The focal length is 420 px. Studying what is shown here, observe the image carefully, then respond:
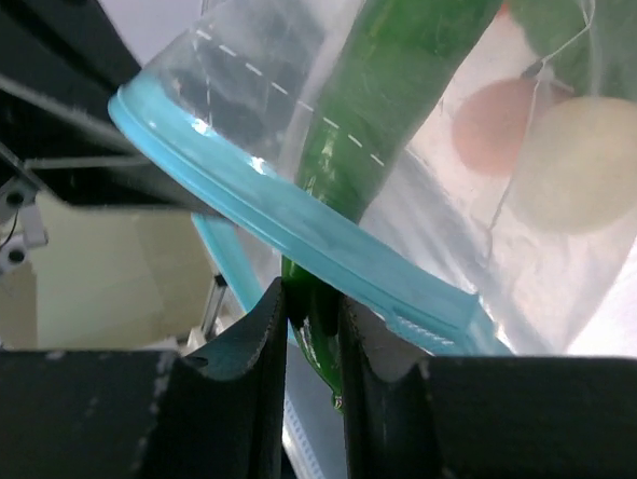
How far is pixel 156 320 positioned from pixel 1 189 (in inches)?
82.42

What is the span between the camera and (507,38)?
25.6cm

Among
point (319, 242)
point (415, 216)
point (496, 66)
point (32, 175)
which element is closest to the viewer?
point (319, 242)

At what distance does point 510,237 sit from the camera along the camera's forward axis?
11.53 inches

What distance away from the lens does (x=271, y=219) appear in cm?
11.4

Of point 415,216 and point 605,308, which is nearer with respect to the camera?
point 605,308

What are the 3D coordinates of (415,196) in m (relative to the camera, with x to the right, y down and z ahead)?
(0.082, -0.036, 0.358)

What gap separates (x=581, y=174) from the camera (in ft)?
0.782

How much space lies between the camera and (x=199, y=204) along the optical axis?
0.154 metres

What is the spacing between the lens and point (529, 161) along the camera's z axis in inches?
10.30

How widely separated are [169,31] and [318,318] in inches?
25.50

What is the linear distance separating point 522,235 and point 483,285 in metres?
0.051

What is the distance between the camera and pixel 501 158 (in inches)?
10.84

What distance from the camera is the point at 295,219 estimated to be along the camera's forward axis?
0.376 feet

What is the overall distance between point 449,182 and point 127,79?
25.2 centimetres

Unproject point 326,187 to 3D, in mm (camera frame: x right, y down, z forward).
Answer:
(2, -16, 125)

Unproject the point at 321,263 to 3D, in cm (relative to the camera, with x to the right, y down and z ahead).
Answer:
(0.1, 0.7, 11.4)

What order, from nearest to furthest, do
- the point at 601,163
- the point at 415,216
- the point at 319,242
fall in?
the point at 319,242
the point at 601,163
the point at 415,216

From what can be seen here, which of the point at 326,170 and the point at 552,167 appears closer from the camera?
the point at 326,170

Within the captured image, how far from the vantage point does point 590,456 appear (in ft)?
0.112

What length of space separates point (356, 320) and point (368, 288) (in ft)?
0.036

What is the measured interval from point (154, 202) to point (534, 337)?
264 mm

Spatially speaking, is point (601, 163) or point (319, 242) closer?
point (319, 242)
